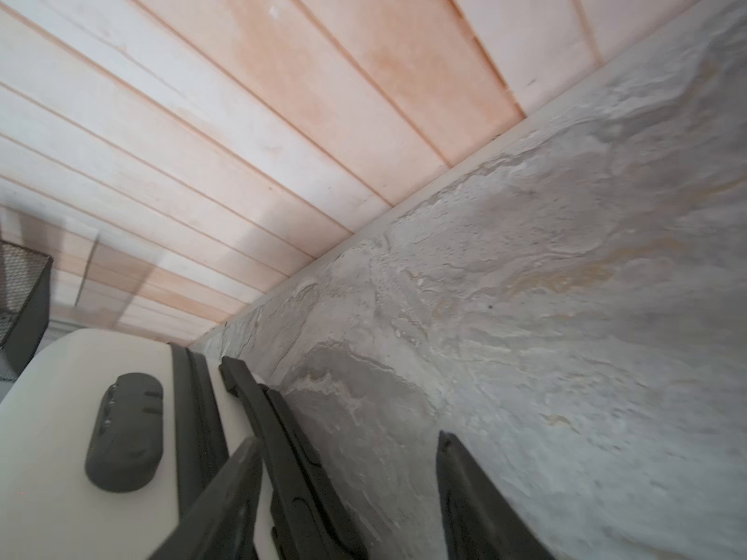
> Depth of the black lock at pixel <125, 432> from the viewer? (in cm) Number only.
18.2
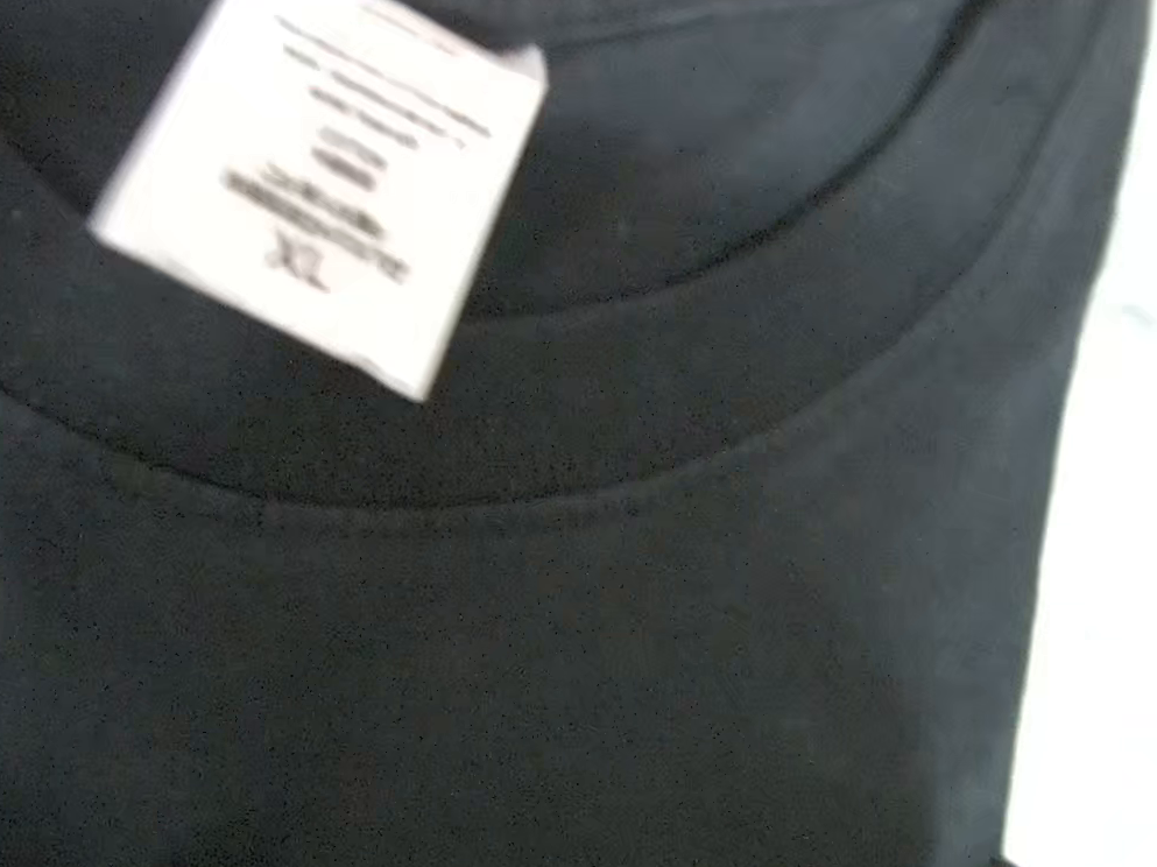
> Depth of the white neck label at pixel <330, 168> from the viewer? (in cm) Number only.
8.3
